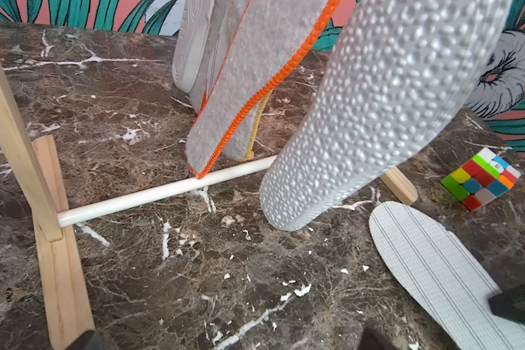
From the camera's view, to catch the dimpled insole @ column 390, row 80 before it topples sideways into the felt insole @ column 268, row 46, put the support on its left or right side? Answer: left
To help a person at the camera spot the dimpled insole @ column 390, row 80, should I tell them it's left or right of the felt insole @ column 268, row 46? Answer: right
